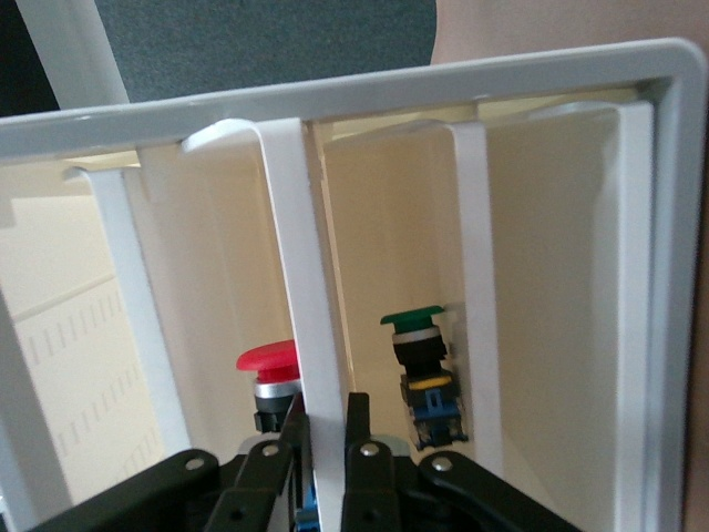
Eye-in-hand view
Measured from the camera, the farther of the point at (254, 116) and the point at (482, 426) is the point at (482, 426).
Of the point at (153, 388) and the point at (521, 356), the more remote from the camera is the point at (521, 356).
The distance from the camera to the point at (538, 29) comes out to 274 millimeters.
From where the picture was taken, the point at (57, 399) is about 204 millimeters away.
